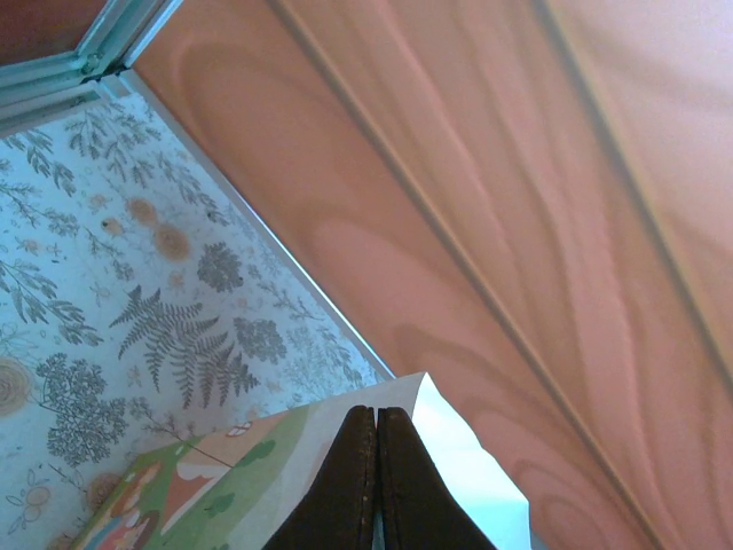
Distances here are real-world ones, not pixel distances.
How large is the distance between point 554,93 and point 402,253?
0.823 ft

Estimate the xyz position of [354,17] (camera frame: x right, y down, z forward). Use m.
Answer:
(-0.013, -0.253, 0.438)

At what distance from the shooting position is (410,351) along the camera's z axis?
671 mm

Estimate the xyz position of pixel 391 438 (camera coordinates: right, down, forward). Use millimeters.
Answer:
(4, 28, 76)

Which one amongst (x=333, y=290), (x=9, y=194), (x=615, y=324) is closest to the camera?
(x=9, y=194)

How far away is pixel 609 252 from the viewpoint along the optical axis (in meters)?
0.51

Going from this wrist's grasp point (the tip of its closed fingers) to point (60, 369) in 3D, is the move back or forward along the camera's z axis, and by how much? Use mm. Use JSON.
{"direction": "forward", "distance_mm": 234}

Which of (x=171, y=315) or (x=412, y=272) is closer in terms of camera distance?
(x=171, y=315)

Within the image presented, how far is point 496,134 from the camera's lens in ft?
1.53

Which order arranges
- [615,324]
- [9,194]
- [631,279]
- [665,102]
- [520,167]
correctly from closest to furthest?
[9,194] < [665,102] < [520,167] < [631,279] < [615,324]

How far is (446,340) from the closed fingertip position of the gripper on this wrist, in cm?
56.2

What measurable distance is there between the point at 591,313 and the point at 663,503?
1.330 feet

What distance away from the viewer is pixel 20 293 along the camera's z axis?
32.8 centimetres

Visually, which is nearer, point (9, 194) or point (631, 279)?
point (9, 194)

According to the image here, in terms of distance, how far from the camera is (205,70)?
0.51m

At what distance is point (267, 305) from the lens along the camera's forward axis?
1.711 feet

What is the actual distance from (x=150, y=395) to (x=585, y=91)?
0.48 metres

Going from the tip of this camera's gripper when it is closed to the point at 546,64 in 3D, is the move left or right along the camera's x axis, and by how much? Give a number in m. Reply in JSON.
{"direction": "right", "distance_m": 0.168}

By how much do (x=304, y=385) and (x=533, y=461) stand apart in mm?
454

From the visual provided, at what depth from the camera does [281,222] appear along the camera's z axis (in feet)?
1.96

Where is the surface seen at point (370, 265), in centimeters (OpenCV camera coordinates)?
(0.4, -1.2, 60.1)

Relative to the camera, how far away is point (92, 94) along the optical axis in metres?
0.47

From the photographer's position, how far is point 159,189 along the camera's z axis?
46.4 centimetres

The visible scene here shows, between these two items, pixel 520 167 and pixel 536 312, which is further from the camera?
pixel 536 312

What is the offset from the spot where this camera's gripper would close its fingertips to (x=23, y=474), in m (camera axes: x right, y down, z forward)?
(-0.228, 0.099, 0.195)

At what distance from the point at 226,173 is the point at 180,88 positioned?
11.1 centimetres

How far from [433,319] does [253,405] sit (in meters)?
0.28
